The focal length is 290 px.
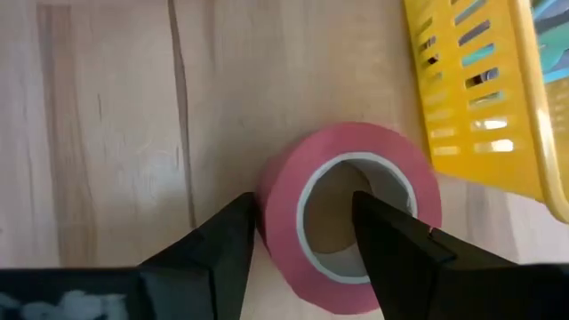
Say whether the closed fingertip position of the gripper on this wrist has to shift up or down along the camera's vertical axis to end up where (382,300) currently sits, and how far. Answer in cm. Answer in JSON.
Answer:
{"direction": "down", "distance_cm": 2.5}

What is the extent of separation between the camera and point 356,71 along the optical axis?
0.12m

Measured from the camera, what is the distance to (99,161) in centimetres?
10.1

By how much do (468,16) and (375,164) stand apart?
5.6 cm

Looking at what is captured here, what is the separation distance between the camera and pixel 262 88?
11.4 centimetres

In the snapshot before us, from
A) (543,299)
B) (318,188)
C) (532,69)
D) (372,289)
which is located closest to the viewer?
(543,299)

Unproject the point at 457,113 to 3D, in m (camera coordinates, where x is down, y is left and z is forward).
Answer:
(-0.016, -0.062, 0.103)

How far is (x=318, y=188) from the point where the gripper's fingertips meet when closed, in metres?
0.01

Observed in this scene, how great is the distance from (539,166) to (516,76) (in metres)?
0.02

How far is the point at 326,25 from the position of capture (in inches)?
4.75

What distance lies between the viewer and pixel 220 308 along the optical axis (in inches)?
2.61

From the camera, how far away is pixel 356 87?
0.12m

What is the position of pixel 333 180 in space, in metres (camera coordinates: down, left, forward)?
(0.008, -0.021, 0.118)

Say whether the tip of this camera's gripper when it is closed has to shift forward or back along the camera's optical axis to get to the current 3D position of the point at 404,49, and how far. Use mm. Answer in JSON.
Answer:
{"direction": "forward", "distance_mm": 19}

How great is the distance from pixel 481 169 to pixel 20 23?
16.2 centimetres

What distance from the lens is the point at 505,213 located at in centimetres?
13.5

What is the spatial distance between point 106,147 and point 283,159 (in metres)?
0.06

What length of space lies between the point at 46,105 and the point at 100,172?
0.03 meters

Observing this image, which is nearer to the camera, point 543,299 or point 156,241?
point 543,299

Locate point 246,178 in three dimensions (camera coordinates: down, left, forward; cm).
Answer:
(0.7, 1.4, 11.1)

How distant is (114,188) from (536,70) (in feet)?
0.42

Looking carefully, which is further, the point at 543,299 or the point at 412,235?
the point at 412,235

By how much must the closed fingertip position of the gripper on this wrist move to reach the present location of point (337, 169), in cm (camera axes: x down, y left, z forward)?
(-1.5, -1.2, 0.9)

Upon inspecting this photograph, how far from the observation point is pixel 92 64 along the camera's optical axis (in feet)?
0.33

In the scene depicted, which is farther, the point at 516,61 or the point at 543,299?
the point at 516,61

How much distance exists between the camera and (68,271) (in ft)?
0.11

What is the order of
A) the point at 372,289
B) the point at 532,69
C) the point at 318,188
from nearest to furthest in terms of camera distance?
the point at 532,69 < the point at 372,289 < the point at 318,188
